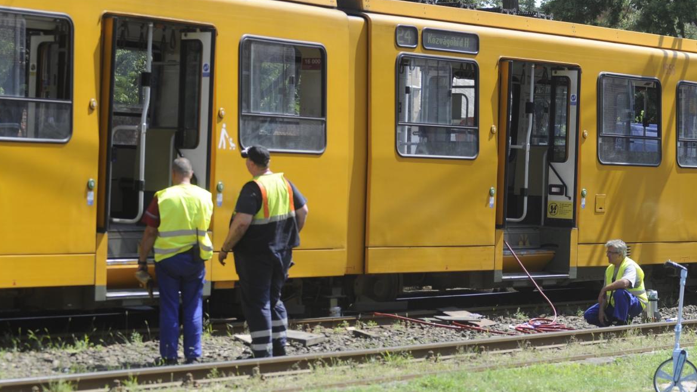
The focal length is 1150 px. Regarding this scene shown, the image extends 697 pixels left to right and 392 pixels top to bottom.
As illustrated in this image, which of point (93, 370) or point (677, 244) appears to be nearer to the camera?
point (93, 370)

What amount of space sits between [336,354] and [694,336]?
15.6 ft

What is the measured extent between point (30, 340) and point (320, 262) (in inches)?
117

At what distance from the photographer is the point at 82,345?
975 centimetres

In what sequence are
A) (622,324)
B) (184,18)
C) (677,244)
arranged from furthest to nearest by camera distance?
1. (677,244)
2. (622,324)
3. (184,18)

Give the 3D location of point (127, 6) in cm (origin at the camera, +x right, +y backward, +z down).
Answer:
(-193, -1014, -165)

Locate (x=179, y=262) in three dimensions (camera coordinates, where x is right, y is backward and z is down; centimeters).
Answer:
(-132, -908, 52)

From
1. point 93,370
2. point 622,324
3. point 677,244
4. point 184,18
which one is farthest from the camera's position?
point 677,244

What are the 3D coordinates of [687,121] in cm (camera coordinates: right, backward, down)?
(457, -1541, -101)

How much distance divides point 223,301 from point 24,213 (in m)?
3.00

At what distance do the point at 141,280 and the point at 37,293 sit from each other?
1333mm

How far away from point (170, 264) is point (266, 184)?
38.6 inches

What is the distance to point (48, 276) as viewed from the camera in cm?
964

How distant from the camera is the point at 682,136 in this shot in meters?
15.3

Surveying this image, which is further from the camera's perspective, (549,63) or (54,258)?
(549,63)

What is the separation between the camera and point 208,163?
10731 mm

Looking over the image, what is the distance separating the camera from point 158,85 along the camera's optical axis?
37.5 feet

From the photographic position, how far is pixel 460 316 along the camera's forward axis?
12.7m

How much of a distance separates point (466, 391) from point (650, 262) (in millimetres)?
7335

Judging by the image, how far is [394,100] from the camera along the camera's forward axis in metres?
12.2

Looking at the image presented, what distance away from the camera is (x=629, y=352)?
11.0 m

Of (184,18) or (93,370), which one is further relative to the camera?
(184,18)

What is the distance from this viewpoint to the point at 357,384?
872cm
